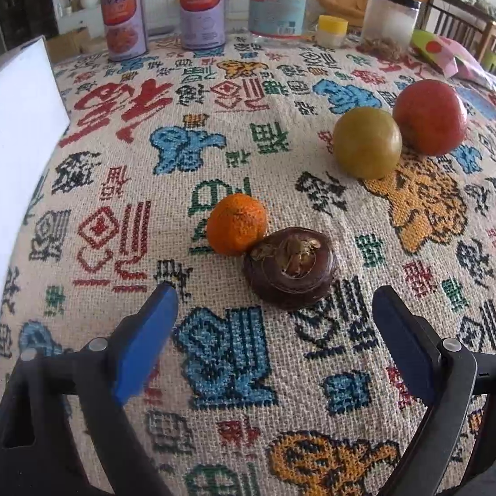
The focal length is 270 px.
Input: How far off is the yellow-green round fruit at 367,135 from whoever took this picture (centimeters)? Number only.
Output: 15.8
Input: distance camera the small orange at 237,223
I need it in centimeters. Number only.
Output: 12.4
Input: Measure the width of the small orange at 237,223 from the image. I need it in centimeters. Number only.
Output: 3.2
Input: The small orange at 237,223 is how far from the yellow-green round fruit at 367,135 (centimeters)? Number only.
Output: 9.8
